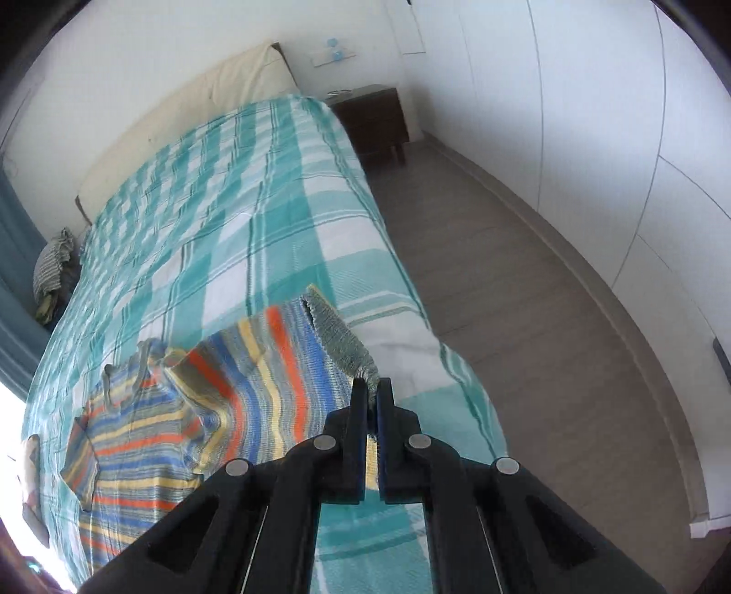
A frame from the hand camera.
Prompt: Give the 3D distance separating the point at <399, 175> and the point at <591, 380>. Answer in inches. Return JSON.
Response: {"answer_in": 50.1}

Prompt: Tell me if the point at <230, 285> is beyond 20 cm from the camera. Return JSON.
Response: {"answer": true}

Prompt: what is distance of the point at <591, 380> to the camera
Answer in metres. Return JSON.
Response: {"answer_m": 0.558}

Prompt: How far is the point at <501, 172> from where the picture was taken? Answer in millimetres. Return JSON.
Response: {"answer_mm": 957}

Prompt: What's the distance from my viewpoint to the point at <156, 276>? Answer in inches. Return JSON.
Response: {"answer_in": 17.5}

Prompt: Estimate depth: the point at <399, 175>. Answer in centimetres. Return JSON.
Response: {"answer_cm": 135.2}

